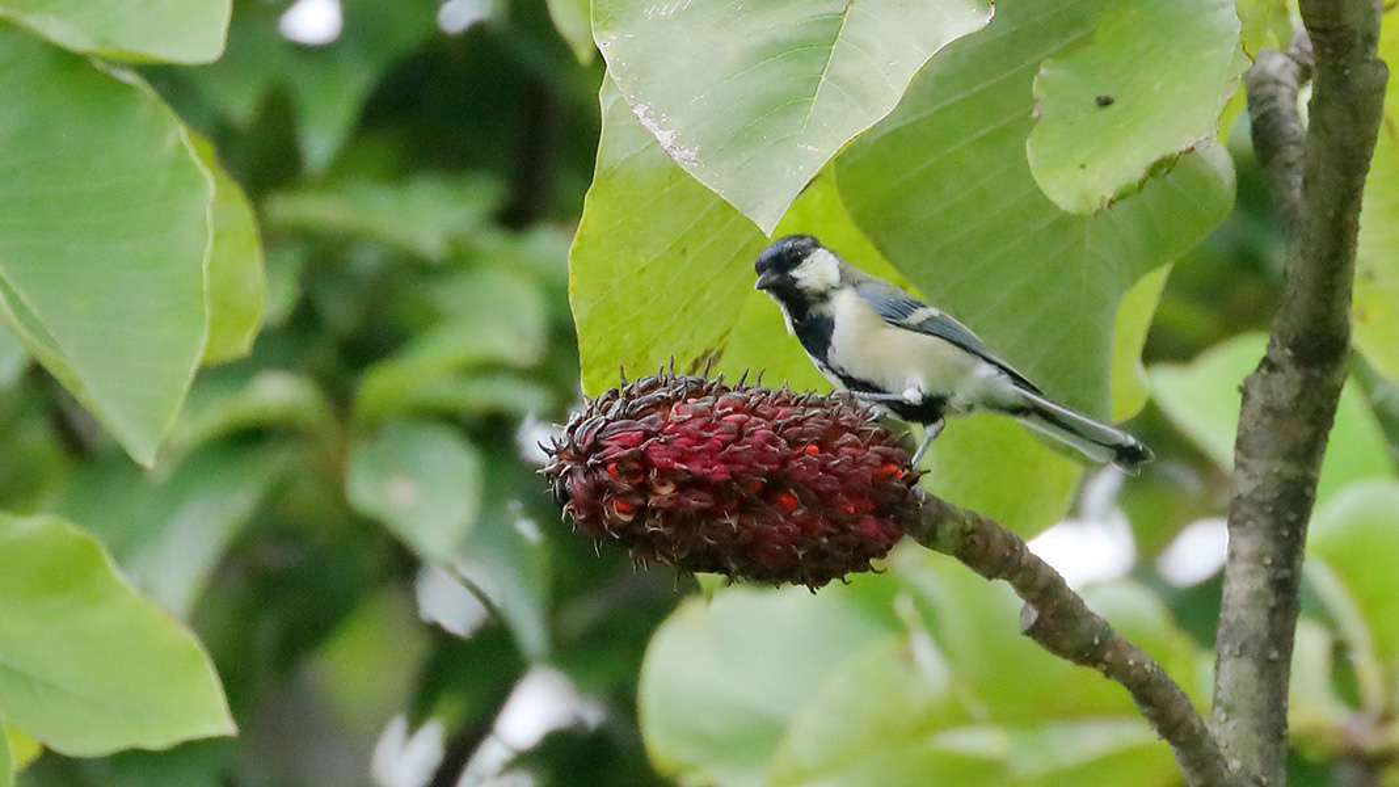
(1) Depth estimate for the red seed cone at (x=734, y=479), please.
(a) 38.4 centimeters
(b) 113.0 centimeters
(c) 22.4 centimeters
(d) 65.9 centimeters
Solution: d
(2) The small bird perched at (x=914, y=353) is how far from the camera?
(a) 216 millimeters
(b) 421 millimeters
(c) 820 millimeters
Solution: c
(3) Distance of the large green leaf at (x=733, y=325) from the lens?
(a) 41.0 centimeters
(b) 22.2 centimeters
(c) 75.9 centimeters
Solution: c
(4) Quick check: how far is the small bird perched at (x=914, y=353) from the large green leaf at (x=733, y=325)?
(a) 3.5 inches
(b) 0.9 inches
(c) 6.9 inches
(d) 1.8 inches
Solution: a
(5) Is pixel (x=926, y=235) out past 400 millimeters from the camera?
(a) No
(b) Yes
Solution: b
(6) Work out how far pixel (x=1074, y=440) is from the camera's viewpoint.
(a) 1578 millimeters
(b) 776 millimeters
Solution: b
